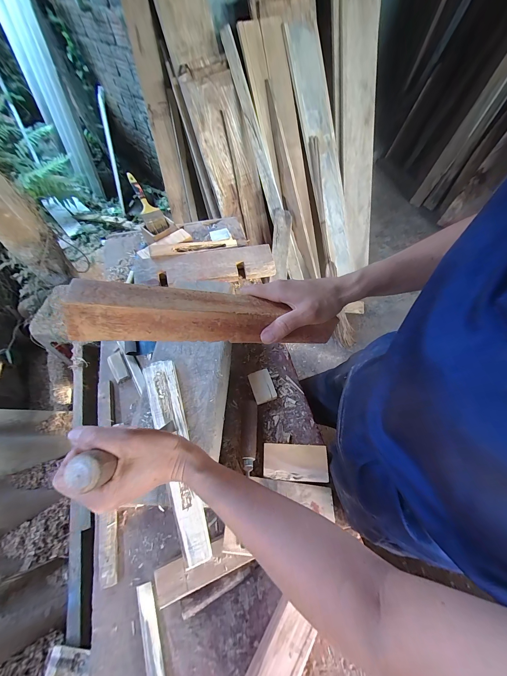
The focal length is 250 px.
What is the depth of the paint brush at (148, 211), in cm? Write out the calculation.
Edges: (126, 172), (164, 230)
Real size across the line of sight ~ 23.9 cm
Size in pixels = sqrt((164 - 126)**2 + (230 - 172)**2) = 69 px
Distance from the camera = focal length * real size / size in pixels = 250 * 23.9 / 69 = 86.6 cm
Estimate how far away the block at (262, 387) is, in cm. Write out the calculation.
Edges: (257, 371), (268, 402)
Real size across the line of sight ~ 8.1 cm
Size in pixels = sqrt((268 - 257)**2 + (402 - 371)**2) = 33 px
Distance from the camera = focal length * real size / size in pixels = 250 * 8.1 / 33 = 61.4 cm
